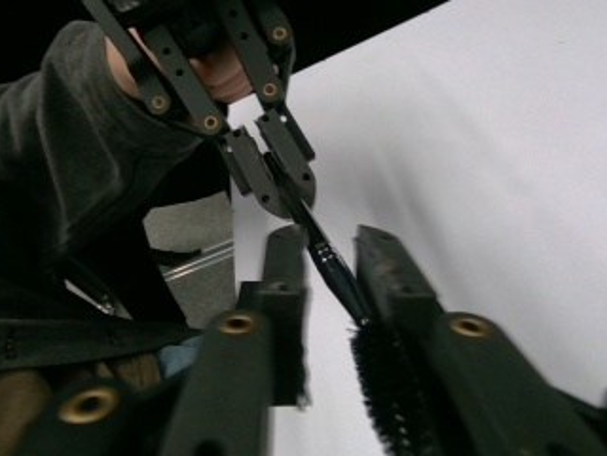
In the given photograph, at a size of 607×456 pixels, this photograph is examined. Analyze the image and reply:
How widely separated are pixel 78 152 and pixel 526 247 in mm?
297

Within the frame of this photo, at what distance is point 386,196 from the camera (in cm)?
29.1

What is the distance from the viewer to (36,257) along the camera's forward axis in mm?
350

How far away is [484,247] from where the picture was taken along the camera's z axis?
233 millimetres

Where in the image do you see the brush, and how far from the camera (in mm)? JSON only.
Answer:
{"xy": [336, 276], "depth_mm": 125}

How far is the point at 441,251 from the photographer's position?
24.3cm

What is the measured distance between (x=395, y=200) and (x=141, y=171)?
7.17 inches

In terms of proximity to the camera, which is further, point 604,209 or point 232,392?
point 604,209

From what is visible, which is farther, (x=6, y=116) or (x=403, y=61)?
(x=403, y=61)

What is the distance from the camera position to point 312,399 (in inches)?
8.36

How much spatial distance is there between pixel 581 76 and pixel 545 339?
0.207 m

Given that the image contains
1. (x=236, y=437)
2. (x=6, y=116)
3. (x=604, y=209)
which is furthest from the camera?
(x=6, y=116)

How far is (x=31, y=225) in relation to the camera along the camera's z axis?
13.31 inches

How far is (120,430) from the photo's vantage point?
57 millimetres

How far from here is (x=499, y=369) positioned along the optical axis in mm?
64

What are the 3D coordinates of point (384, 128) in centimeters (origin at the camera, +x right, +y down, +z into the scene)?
(6.7, -8.3, 34.5)

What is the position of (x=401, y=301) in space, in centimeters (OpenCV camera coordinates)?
(1.9, 1.5, 8.2)

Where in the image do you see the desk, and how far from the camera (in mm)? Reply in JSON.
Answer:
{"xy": [530, 170], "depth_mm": 257}

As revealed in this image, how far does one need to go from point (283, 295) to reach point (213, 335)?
17 mm
